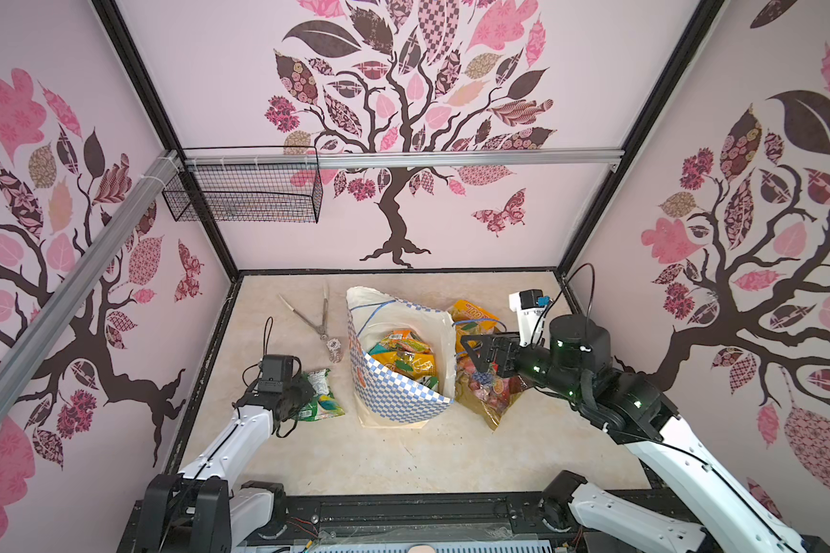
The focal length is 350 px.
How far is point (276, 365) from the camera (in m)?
0.699
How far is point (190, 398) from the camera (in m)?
0.997
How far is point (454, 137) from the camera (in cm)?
92.2
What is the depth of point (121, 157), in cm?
74.9
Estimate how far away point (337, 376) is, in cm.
97.7
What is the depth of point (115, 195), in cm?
73.2
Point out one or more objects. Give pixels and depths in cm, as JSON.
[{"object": "black wire basket", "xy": [235, 194], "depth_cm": 124.1}, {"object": "metal tongs", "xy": [323, 334], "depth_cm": 106.1}]
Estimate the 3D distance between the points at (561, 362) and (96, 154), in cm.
92.5
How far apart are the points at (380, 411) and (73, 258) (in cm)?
67.6
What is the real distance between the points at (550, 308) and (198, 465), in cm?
55.8
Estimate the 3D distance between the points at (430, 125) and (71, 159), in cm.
76.1
